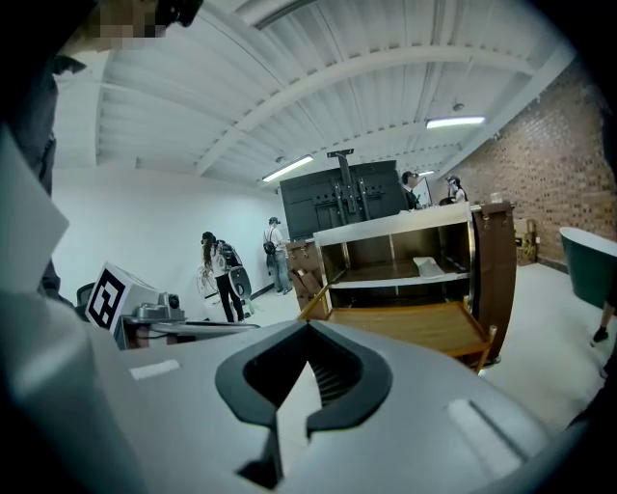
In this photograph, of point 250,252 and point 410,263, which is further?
point 250,252

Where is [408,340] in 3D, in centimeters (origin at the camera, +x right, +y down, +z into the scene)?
(34.1, 32.2, 40.0)

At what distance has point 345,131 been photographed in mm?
2303

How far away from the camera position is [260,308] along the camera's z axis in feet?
7.847

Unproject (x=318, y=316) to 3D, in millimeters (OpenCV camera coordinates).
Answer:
(55, 448, 885)

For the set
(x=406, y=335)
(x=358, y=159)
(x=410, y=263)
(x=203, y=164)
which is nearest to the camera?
(x=406, y=335)

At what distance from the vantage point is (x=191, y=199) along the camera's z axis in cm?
208.0

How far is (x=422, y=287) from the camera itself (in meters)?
0.888

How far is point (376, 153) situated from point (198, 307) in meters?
5.064

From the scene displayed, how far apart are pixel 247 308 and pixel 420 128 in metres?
4.807

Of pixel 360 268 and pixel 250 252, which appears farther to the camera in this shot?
pixel 250 252

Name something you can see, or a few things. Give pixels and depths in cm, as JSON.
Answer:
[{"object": "slipper", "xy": [426, 265], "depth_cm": 61.9}]

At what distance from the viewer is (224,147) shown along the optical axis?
5.835ft

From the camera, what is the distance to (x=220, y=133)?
1660 millimetres

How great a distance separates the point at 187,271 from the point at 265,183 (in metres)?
2.620

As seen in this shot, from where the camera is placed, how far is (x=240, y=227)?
2869 mm

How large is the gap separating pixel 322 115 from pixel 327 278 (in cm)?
247.1

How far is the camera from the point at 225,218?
2606 mm
